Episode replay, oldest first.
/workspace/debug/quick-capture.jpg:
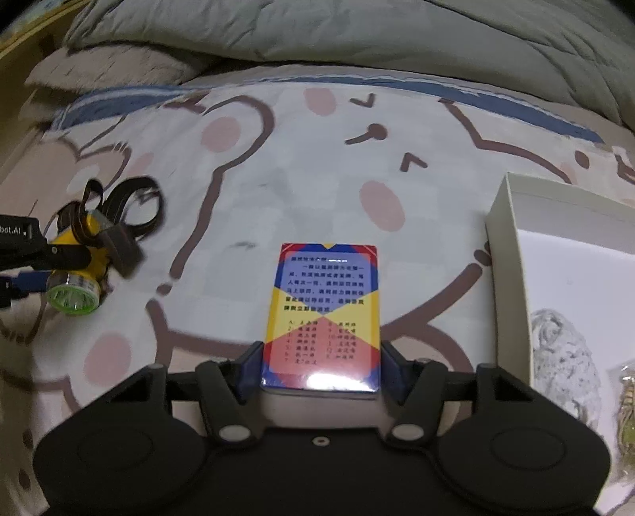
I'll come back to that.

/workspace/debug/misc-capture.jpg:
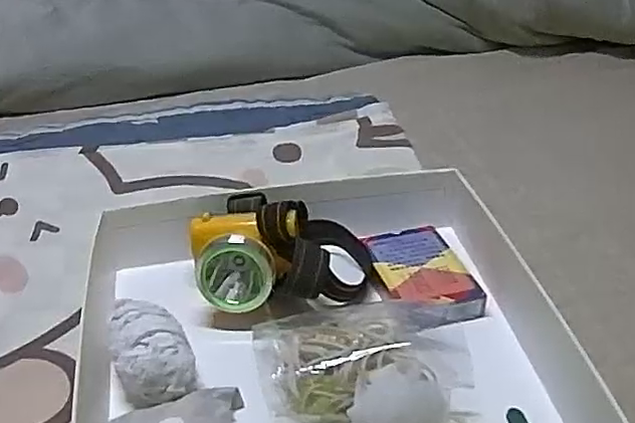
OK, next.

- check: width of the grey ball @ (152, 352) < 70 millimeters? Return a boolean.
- true
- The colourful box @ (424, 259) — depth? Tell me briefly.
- Approximately 519 millimeters.
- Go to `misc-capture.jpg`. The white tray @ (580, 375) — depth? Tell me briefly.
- About 400 millimeters from the camera.
